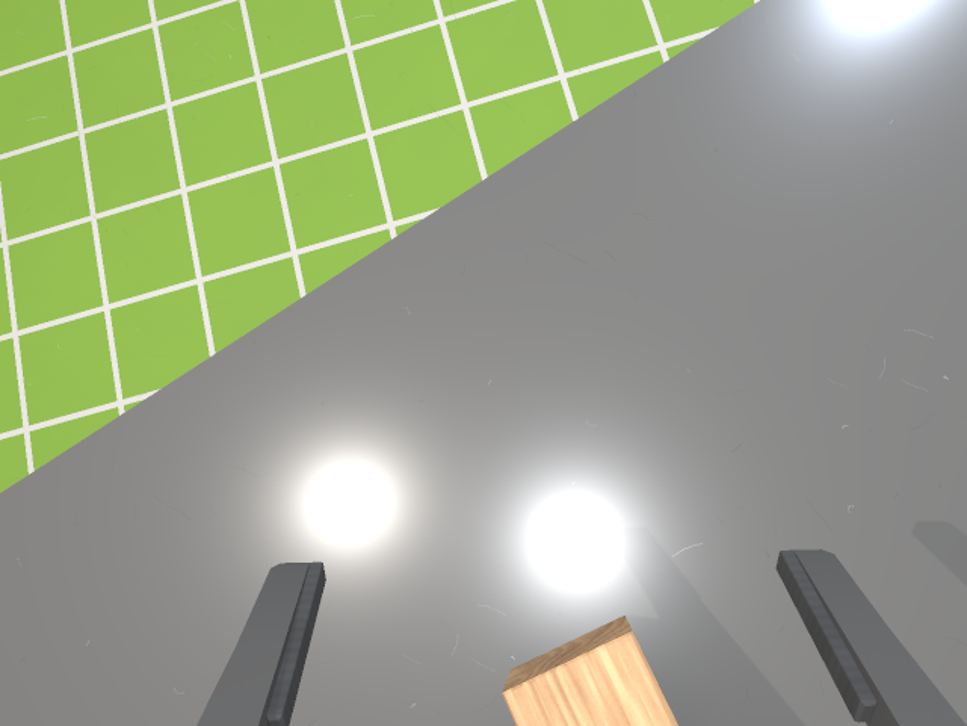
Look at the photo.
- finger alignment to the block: right: 22 millimeters / down: 101 millimeters
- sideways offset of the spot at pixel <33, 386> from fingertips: left: 195 millimeters
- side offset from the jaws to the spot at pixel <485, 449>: left: 9 millimeters
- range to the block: 216 millimeters
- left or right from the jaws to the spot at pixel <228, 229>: left
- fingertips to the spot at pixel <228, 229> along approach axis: 197 millimeters
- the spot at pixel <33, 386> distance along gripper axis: 165 millimeters
